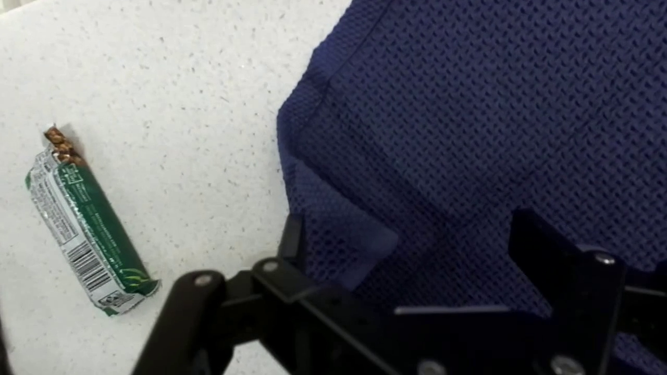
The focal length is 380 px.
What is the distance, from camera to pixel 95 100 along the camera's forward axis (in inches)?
9.71

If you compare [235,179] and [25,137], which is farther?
[25,137]

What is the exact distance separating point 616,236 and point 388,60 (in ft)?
0.440

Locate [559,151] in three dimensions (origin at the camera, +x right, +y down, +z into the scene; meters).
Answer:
(0.103, -0.017, 0.177)

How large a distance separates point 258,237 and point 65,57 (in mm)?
171

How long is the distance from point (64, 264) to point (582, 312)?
1.105ft

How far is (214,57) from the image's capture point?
0.714 feet

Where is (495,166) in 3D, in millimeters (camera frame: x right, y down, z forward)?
(76, -10, 183)

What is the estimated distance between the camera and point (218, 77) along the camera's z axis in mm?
220

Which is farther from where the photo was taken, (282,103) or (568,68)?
(282,103)

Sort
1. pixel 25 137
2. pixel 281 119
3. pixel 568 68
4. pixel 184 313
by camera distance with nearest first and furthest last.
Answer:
pixel 184 313
pixel 568 68
pixel 281 119
pixel 25 137

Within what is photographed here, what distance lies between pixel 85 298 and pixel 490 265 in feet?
0.955

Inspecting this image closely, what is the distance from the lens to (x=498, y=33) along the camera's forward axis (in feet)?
0.577

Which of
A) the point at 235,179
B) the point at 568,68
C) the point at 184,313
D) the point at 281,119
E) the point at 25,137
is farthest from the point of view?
the point at 25,137

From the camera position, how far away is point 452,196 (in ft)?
0.618

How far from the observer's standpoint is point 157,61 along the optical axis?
22.8cm

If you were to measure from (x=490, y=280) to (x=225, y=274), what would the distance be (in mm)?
158

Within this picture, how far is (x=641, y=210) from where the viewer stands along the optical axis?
0.558ft

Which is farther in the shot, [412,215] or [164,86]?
[164,86]

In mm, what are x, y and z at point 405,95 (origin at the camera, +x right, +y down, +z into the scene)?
(34, -46, 189)

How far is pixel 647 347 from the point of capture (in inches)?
4.45

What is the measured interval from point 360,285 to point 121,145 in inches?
6.97

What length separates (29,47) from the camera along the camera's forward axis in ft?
0.831
